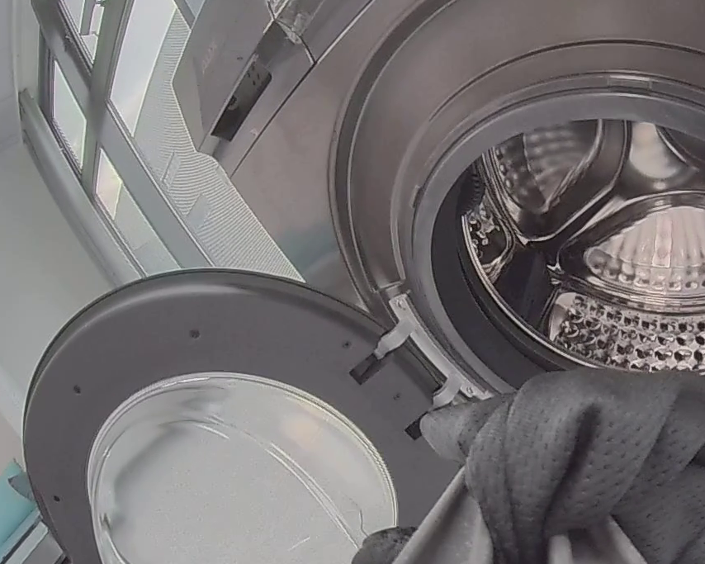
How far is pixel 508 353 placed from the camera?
394 millimetres

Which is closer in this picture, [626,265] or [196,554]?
[196,554]

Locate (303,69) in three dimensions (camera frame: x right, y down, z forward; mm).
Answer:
(-41, -146, 290)

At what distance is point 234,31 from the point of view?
1.007 ft

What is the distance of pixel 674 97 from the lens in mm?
147

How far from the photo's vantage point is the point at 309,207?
15.36 inches

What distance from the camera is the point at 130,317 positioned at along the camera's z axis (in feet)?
1.216

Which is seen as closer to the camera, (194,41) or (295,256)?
(194,41)

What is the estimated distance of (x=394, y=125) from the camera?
27.9cm

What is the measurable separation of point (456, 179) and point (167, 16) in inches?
75.86

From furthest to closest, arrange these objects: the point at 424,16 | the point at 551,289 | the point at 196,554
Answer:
the point at 551,289 > the point at 196,554 > the point at 424,16

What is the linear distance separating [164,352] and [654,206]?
0.559m

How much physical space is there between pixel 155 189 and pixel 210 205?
519 millimetres

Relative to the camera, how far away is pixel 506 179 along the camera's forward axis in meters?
0.588

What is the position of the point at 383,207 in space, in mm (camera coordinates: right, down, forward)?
(23, -58, 338)

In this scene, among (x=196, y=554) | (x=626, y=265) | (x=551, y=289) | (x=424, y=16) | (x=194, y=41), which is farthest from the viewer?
(x=551, y=289)

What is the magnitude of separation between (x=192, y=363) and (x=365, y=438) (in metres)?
0.164

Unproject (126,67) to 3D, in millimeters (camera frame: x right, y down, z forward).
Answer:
(-1273, -1073, 2141)

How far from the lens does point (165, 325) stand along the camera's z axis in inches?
14.69

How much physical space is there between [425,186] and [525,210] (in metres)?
0.374

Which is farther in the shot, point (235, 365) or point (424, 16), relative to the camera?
point (235, 365)

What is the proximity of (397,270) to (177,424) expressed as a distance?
0.231m

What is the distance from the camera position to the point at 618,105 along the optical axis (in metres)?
0.168
